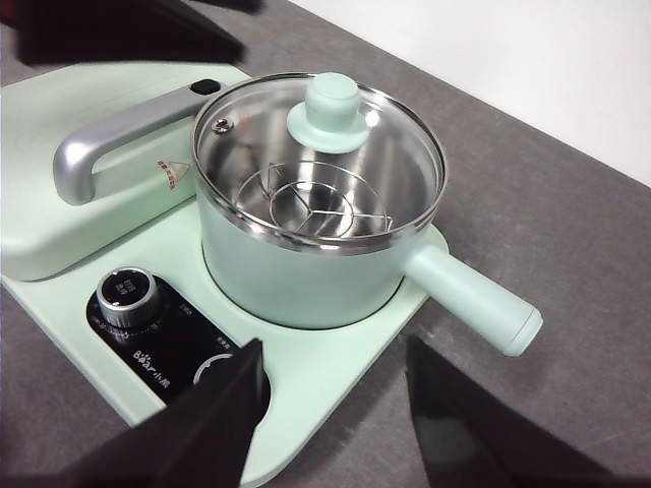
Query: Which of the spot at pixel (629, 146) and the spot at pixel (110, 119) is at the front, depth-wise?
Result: spot at pixel (110, 119)
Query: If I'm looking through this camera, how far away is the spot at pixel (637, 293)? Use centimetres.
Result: 44.5
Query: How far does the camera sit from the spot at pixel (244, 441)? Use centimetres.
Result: 10.4
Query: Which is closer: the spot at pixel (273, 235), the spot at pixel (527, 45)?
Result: spot at pixel (273, 235)
